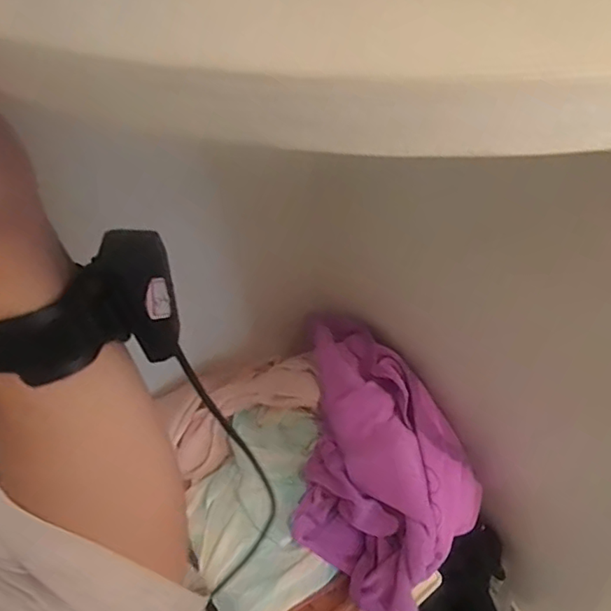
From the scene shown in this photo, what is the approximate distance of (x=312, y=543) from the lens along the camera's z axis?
0.67m

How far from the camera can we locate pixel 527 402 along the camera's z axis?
3.152 ft

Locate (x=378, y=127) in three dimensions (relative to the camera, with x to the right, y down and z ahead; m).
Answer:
(0.016, -0.037, 0.121)

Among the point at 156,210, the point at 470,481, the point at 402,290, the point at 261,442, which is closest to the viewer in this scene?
the point at 156,210

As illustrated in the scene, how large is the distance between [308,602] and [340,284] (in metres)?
0.45

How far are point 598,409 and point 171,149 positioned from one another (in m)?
0.79

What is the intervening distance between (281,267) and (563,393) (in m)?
0.55

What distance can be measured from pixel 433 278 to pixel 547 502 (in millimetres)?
459

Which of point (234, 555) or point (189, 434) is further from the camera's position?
point (189, 434)

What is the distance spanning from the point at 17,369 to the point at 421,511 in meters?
0.50

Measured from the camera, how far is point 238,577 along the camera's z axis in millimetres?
659

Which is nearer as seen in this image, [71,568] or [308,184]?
[71,568]

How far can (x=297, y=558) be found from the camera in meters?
0.67

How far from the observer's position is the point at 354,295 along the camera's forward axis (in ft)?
2.88

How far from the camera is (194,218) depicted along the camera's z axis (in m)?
0.67

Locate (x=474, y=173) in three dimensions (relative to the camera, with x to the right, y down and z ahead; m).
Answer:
(0.261, -0.198, 0.841)

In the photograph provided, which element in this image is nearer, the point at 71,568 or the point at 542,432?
the point at 71,568

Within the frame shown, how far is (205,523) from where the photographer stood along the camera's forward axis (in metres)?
0.72

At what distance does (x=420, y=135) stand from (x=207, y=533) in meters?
0.69

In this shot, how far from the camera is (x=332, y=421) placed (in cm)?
71.6

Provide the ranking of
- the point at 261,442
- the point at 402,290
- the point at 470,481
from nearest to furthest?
1. the point at 470,481
2. the point at 261,442
3. the point at 402,290

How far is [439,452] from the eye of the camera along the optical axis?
669 millimetres

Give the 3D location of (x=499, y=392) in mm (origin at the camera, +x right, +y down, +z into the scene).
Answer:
(358, 160, 969)
